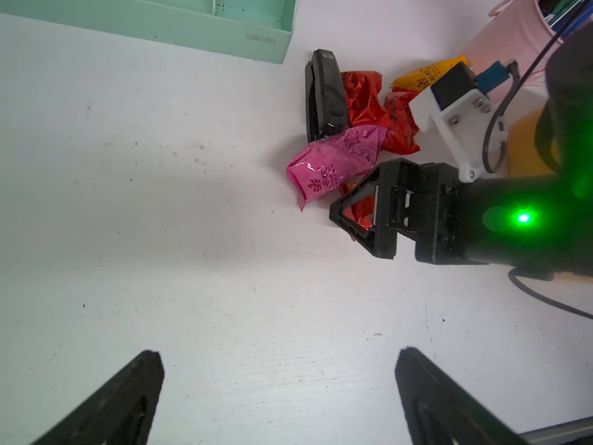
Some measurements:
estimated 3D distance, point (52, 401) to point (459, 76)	15.8 inches.
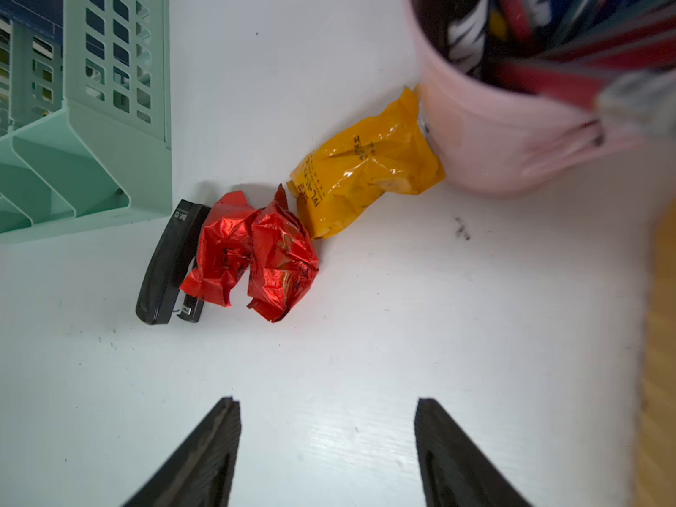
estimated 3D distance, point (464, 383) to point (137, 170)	12.2 inches.
